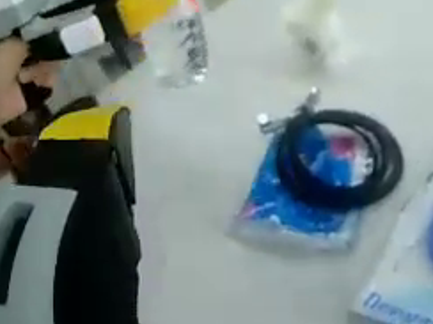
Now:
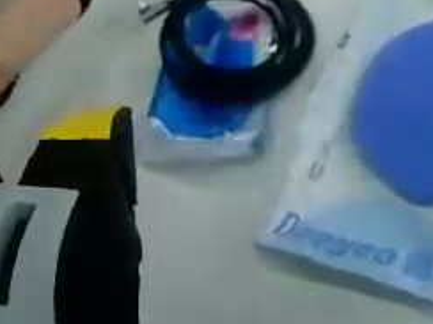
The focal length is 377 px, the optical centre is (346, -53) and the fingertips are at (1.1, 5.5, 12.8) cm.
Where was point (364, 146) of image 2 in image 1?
out of view
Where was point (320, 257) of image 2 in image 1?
[395, 322]
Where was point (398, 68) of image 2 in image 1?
out of view
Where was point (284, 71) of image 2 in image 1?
[377, 191]
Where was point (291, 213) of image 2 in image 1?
[375, 293]
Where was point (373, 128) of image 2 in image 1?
out of view
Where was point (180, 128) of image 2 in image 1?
[290, 222]
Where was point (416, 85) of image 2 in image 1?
out of view
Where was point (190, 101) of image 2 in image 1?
[298, 203]
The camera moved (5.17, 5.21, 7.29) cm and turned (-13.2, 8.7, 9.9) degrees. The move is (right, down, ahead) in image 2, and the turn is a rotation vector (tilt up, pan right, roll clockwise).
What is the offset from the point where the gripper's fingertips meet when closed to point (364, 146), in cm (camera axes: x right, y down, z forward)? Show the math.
Match in image 1: out of view, so can't triangulate
Depth ≈ 17.2 cm
Right of the camera ≈ 0.9 cm
Down from the camera ≈ 10.1 cm
Offset = (right, down, depth) - fingertips = (0.9, 10.1, 17.2) - (1.1, 5.5, 12.8) = (-0.2, 4.6, 4.4) cm
Between the fingers? no
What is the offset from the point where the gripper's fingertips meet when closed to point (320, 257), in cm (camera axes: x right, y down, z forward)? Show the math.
Match in image 1: (395, 322)
Lens distortion: too large to triangulate
Depth ≈ 11.6 cm
Right of the camera ≈ -1.1 cm
Down from the camera ≈ 12.8 cm
Offset = (right, down, depth) - fingertips = (-1.1, 12.8, 11.6) - (1.1, 5.5, 12.8) = (-2.2, 7.3, -1.2) cm
Between the fingers? no
